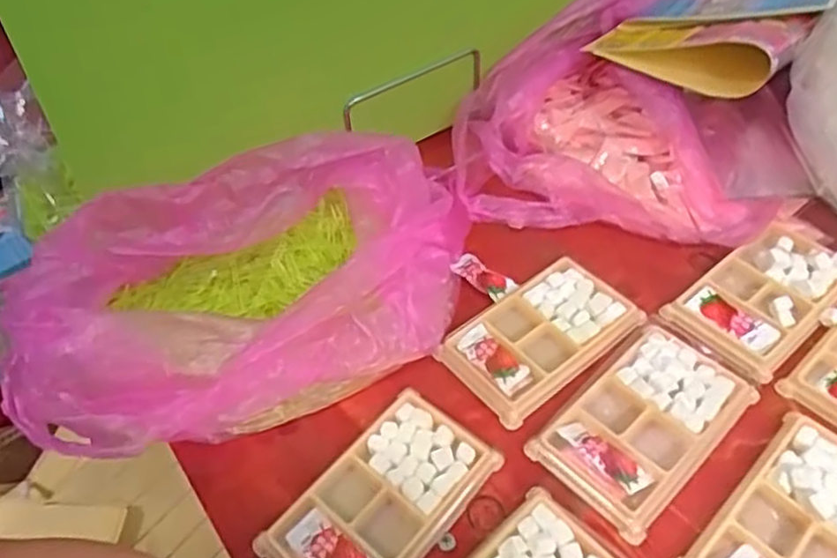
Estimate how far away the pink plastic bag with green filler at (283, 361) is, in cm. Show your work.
Edge pixels: (2, 367), (468, 225)
Physical size ≈ 35.5 cm
Size in the image = sqrt((468 - 2)^2 + (367 - 225)^2) = 487 px
Focal length ≈ 700 px
Distance = focal length * physical size / size in the image = 700 * 35.5 / 487 = 51.0 cm
